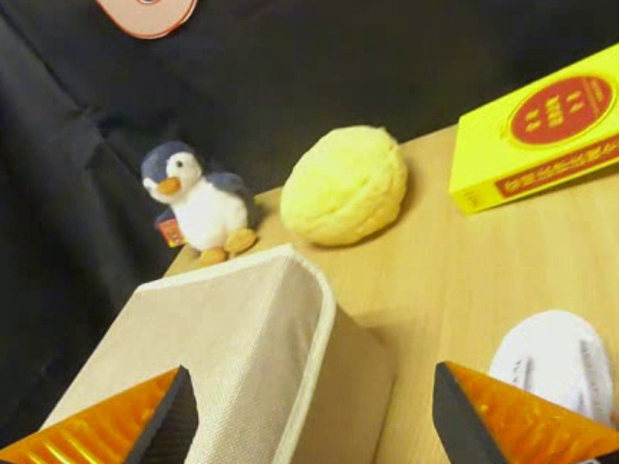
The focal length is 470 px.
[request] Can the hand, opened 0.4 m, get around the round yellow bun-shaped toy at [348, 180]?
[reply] yes
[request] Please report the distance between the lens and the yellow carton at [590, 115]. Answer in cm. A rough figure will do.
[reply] 42 cm
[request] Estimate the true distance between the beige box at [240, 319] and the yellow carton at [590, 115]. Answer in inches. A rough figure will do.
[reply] 16 in
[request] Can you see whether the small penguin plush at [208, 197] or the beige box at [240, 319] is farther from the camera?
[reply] the small penguin plush
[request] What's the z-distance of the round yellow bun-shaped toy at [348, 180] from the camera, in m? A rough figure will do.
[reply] 0.53 m
